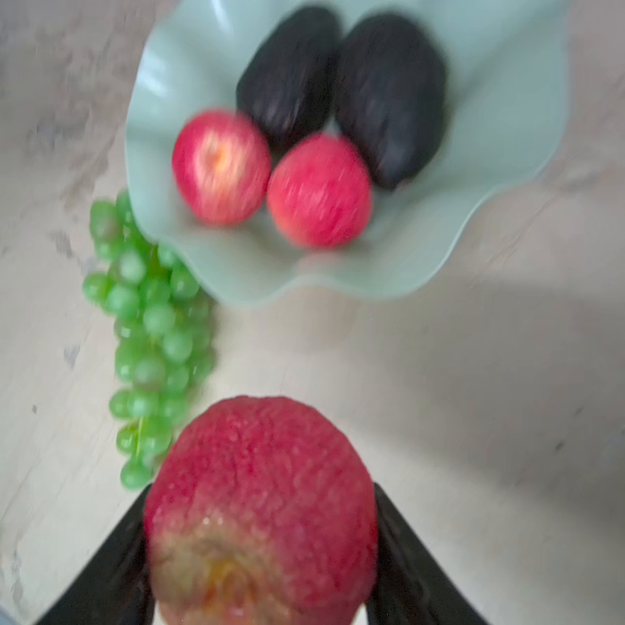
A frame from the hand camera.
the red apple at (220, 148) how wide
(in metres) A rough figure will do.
0.05 m
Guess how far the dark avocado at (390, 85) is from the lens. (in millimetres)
177 mm
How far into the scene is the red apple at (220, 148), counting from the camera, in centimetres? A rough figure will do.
18 cm
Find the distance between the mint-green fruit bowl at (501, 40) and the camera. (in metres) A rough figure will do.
0.17 m
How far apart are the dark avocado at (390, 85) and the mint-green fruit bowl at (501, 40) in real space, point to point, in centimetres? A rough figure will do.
6 cm
